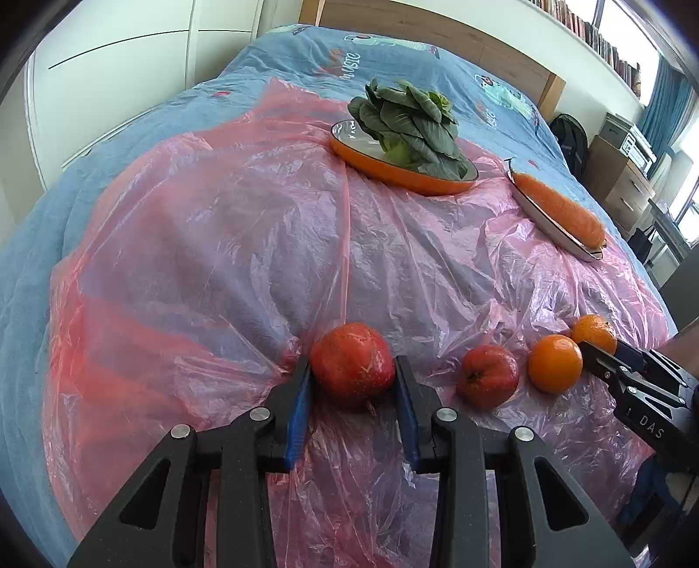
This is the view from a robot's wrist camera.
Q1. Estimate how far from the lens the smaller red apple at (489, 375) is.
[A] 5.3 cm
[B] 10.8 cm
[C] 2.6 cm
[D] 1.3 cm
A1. B

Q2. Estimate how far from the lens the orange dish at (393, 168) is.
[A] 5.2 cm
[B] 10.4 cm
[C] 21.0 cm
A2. C

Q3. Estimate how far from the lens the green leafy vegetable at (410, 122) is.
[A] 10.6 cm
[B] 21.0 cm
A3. B

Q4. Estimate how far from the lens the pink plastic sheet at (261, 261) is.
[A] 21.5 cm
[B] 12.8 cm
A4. B

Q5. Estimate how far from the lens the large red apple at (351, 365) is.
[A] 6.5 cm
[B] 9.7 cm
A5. B

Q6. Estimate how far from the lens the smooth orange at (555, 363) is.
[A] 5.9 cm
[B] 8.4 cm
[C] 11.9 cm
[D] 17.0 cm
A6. C

